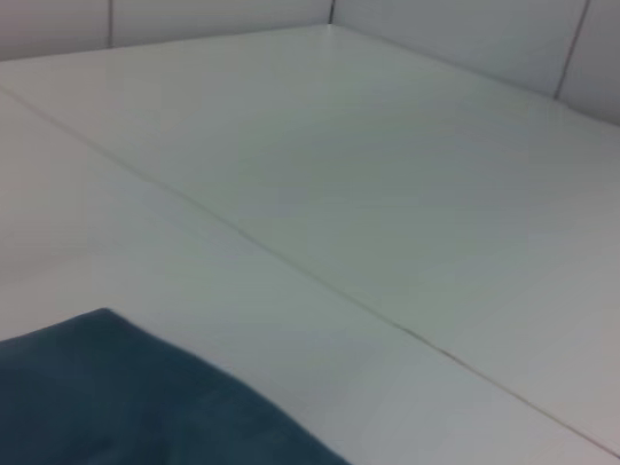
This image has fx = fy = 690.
### Looking at this photo, what's the depth of the white worktop at (323, 191)?
Approx. 62.2 cm

### Looking at this photo, what's the depth of the teal cloth at (141, 432)?
Approx. 30.8 cm

### Looking at this photo, what's the depth of the spot at pixel (511, 353)?
Approx. 44.4 cm

### Looking at this photo, what's the depth of the spot at pixel (10, 371)?
Approx. 33.1 cm

### Looking at this photo, what's the depth of the spot at pixel (232, 4)?
Approx. 105.0 cm

### Looking at this photo, what's the depth of the spot at pixel (44, 282)?
Approx. 43.6 cm

### Which is closest to the camera between the spot at pixel (512, 328) and the spot at pixel (452, 381)?
The spot at pixel (452, 381)

### How far does the spot at pixel (81, 1) lie from the point of view of this shot?
Approx. 88.5 cm

